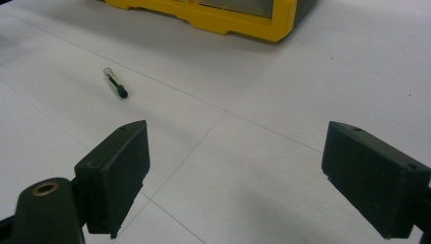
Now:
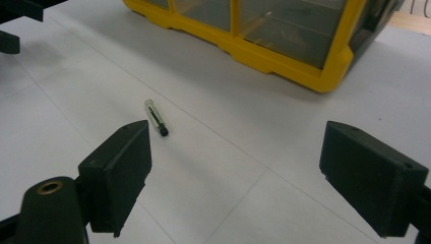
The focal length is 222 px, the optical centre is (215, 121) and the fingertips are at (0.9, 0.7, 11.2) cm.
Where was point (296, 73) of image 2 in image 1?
[249, 26]
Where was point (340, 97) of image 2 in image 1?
[294, 45]
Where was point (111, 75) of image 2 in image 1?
[69, 54]
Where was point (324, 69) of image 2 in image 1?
[273, 16]
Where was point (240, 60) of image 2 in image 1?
[198, 26]
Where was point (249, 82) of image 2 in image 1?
[208, 44]
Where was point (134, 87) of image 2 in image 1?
[93, 61]
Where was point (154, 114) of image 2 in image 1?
[112, 79]
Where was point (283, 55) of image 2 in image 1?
[236, 12]
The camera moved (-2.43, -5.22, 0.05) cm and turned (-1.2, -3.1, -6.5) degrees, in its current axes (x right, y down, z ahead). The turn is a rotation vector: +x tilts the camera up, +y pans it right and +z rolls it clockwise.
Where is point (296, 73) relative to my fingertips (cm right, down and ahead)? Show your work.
Match in image 1: (249, 26)
Lens distortion: small
Without the rotation = (249, 26) rotated by (1.2, 3.1, 6.5) degrees = (273, 25)
Disparity in y = 25 - 73 = -48 px
Pixels from centre = 25 - 121 = -96 px
Depth = (focal length × move down - pixels from centre × move ahead) / disparity = (222 × (-5.22) - (-96) × 0.05) / (-48) = (-1158.84 - (-4.8)) / (-48) = -1154.04 / (-48) = 24.0 cm
Right of the camera = (x - centre x) × depth / focal length = (296 - 215) × 24.0 / 222 = 8.8 cm
Down from the camera = (y - centre y) × depth / focal length = (73 - 121) × 24.0 / 222 = -5.2 cm
From the fingertips = (right, down, depth) - fingertips = (8.8, -5.2, 24.0) - (0.9, 0.7, 11.2) = (7.9, -5.9, 12.8) cm
Between the fingers? no
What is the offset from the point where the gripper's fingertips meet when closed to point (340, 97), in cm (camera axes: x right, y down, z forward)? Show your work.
Match in image 1: (294, 45)
Lens distortion: small
Without the rotation = (294, 45) rotated by (1.2, 3.1, 6.5) degrees = (317, 48)
Disparity in y = 48 - 97 = -49 px
Pixels from centre = 48 - 121 = -73 px
Depth = (focal length × move down - pixels from centre × move ahead) / disparity = (222 × (-5.22) - (-73) × 0.05) / (-49) = (-1158.84 - (-3.65)) / (-49) = -1155.19 / (-49) = 23.6 cm
Right of the camera ≈ 13.4 cm
Down from the camera ≈ -2.7 cm
From the fingertips = (right, down, depth) - fingertips = (13.4, -2.7, 23.6) - (0.9, 0.7, 11.2) = (12.5, -3.4, 12.4) cm
Between the fingers? no
